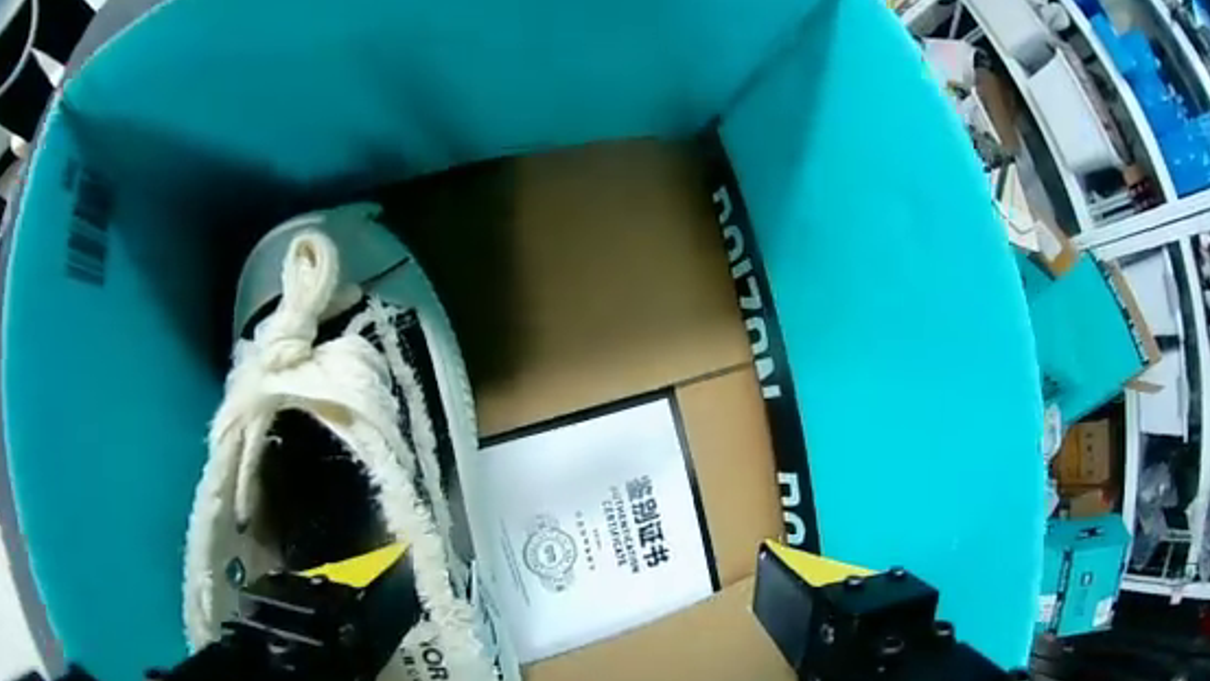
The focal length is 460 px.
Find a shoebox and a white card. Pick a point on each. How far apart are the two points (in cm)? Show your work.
Shoebox: pixel (852, 305), depth ≈ 16.7 cm
White card: pixel (591, 524), depth ≈ 21.9 cm
Gap across the image ≈ 14.7 cm
Depth gap = 21.9 - 16.7 = 5.2 cm
Total distance = √(gap across the image² + depth gap²) = √(14.7² + 5.2²) = 15.6 cm
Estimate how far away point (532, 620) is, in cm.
20.8
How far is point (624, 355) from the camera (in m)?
0.23
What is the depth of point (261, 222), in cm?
17.9
